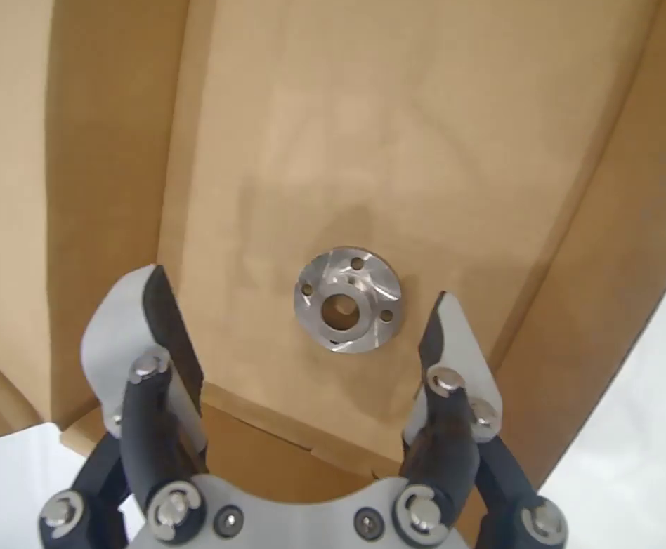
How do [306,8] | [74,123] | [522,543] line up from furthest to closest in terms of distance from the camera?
[306,8]
[74,123]
[522,543]

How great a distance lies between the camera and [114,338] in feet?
0.287

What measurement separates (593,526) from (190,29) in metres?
0.339

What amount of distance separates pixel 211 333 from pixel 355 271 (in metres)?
0.095

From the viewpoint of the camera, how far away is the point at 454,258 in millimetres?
162

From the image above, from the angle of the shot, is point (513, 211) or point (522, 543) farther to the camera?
point (513, 211)

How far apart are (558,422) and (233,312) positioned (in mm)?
154

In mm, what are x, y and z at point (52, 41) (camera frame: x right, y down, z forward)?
(-104, -88, 110)

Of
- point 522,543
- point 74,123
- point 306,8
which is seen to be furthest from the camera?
point 306,8

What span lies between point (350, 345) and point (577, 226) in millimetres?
111

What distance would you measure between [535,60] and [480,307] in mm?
104

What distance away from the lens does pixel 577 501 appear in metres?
0.183

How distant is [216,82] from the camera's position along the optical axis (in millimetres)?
161

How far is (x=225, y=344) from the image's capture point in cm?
19.5

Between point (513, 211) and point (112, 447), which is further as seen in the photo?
point (513, 211)

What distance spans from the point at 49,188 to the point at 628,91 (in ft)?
0.772

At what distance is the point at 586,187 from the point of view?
148 mm

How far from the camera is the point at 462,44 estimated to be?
0.144m

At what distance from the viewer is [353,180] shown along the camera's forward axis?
0.533 ft

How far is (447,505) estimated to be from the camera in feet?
0.204

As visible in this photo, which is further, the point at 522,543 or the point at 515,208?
the point at 515,208

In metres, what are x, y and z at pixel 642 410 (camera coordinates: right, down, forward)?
(0.149, 0.065, 0.167)

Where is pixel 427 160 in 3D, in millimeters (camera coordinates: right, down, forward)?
(41, -50, 156)
